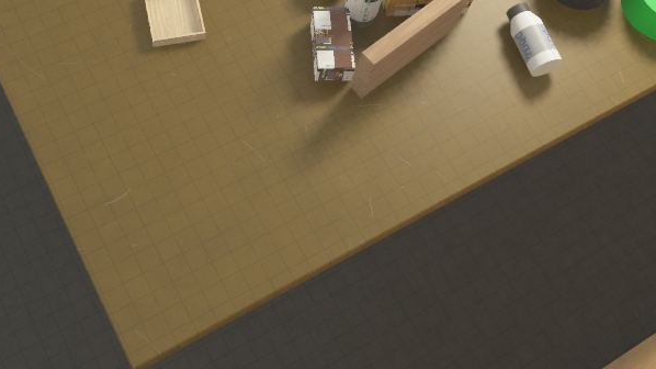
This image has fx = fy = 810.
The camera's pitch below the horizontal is 68°.
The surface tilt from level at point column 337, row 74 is 90°.
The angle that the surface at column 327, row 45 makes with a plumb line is 90°.
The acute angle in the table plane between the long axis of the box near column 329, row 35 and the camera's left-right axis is 86°.
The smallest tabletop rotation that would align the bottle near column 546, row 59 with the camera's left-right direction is 70°.
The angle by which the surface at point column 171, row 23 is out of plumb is 90°.
